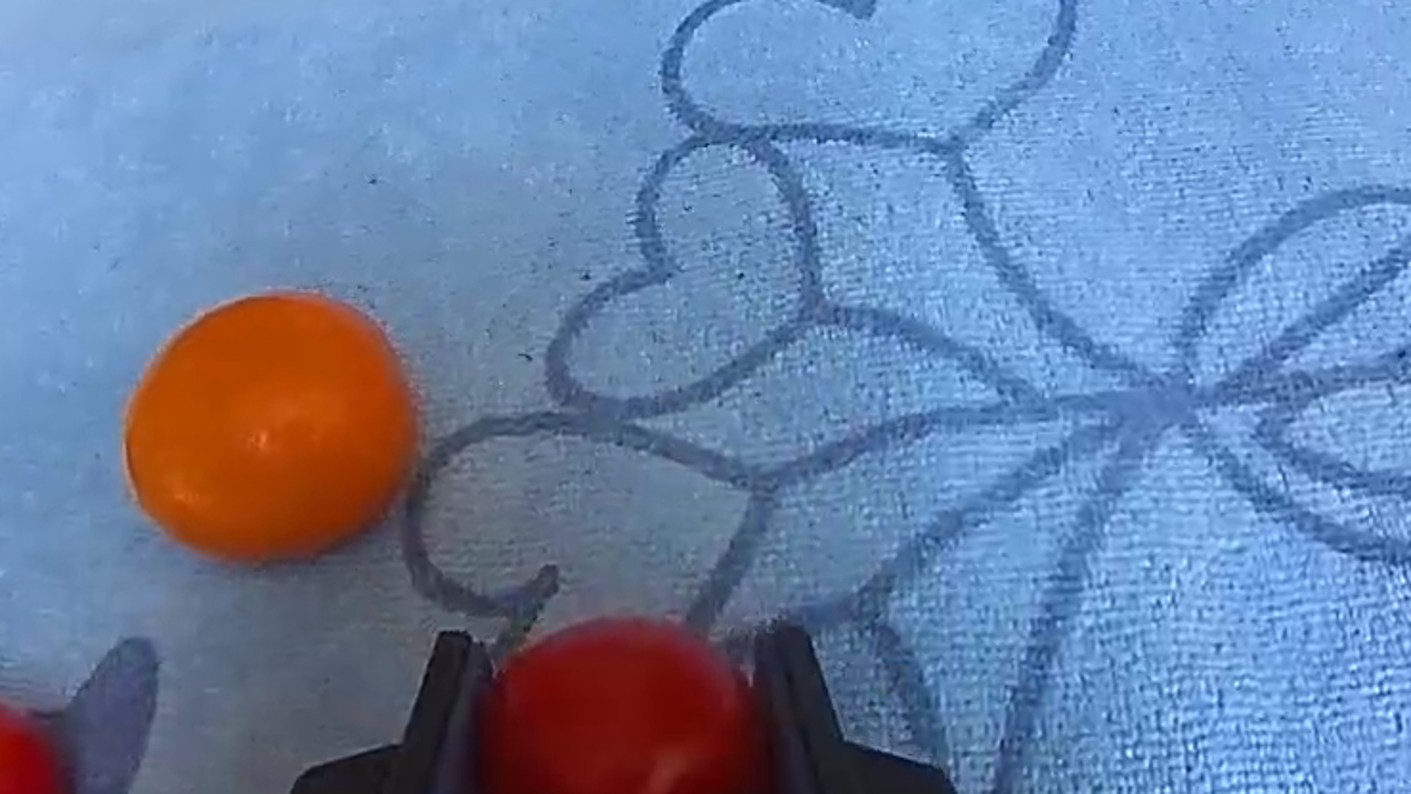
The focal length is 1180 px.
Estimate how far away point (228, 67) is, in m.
0.255
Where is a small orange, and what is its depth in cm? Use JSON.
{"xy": [276, 427], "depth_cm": 14.9}
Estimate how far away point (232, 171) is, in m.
0.230
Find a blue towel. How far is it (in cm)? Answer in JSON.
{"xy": [1115, 125], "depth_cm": 17.3}
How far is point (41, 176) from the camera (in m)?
0.252
